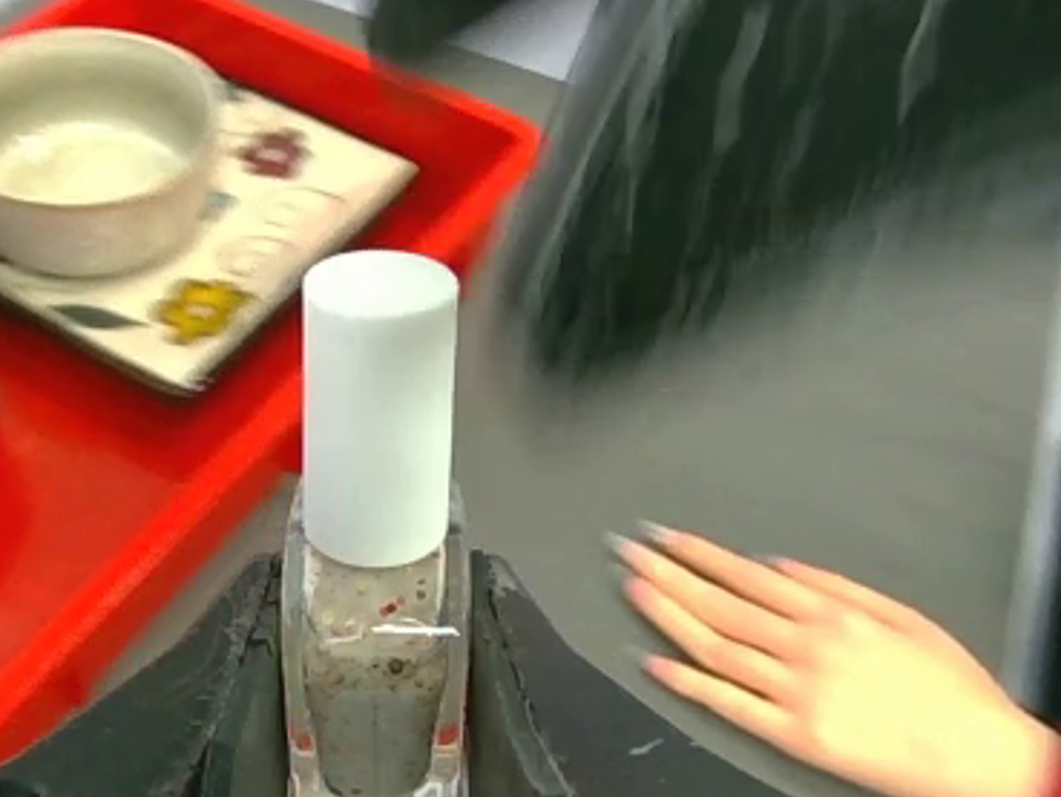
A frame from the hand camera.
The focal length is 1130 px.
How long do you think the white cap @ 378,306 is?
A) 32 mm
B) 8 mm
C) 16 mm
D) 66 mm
A) 32 mm
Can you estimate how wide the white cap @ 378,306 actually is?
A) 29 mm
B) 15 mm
B) 15 mm
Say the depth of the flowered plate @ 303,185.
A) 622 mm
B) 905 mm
A) 622 mm
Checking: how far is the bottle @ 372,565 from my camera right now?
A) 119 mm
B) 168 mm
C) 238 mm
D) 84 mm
A) 119 mm
